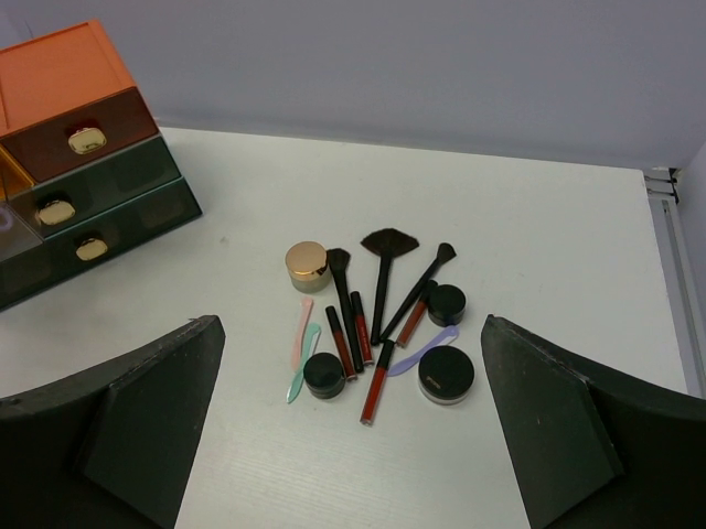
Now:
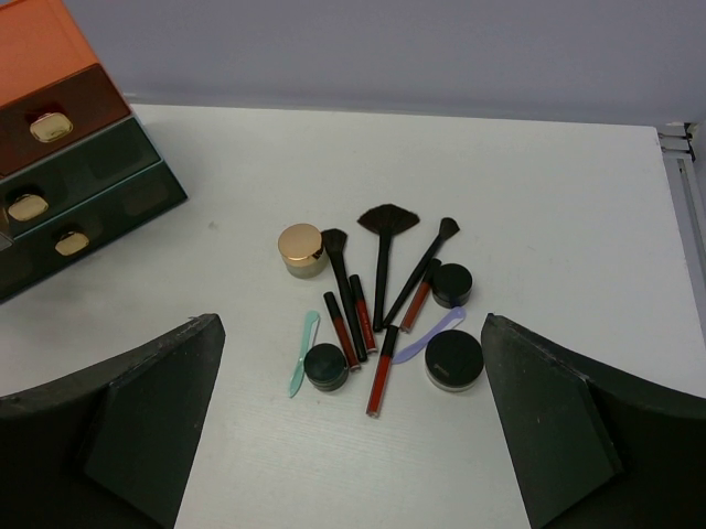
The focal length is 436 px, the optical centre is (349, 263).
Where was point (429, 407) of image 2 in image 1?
[421, 418]
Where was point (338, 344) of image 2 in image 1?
[336, 354]
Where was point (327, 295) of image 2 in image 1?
[328, 309]
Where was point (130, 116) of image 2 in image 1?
[158, 135]
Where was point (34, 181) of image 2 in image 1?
[64, 189]
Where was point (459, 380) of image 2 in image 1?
[450, 393]
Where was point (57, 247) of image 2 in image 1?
[78, 252]
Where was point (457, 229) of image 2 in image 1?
[453, 254]
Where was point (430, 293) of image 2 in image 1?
[426, 312]
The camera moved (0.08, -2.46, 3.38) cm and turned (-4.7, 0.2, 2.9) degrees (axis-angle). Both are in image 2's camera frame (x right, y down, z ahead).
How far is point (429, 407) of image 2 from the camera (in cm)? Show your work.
In image 1: (421, 418)
Lens distortion: small
With the camera's turn undone = (421, 418) rotated by (4.7, -0.2, -2.9) degrees = (424, 375)
Parallax in y = 375 - 407 = -32 px
Pixels from centre = 375 - 263 = 112 px
Depth = (focal length * move down - pixels from centre * move ahead) / parallax = (436 * (-2.46) - 112 * 3.38) / (-32) = (-1072.56 - 378.56) / (-32) = -1451.12 / (-32) = 45.3 cm
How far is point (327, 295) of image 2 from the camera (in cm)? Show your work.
In image 1: (328, 309)
Lens distortion: small
With the camera's turn undone = (328, 309) rotated by (4.7, -0.2, -2.9) degrees = (328, 274)
Parallax in y = 274 - 295 = -21 px
Pixels from centre = 274 - 263 = 11 px
Depth = (focal length * move down - pixels from centre * move ahead) / parallax = (436 * (-2.46) - 11 * 3.38) / (-21) = (-1072.56 - 37.18) / (-21) = -1109.74 / (-21) = 52.8 cm
